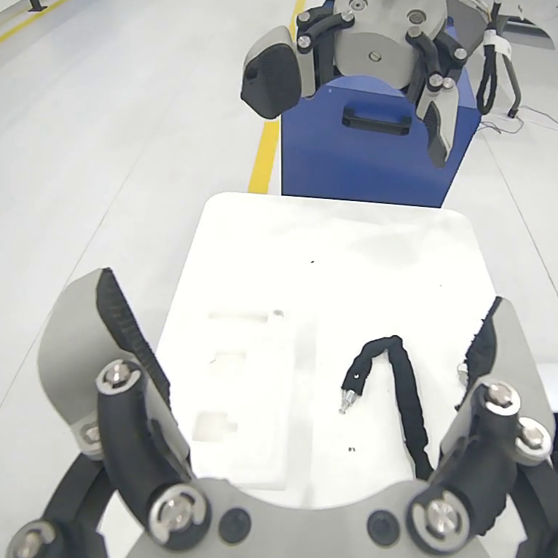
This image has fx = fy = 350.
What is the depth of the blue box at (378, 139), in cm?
75.2
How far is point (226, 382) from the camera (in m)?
0.496
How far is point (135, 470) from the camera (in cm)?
6.6
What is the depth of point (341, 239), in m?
0.730
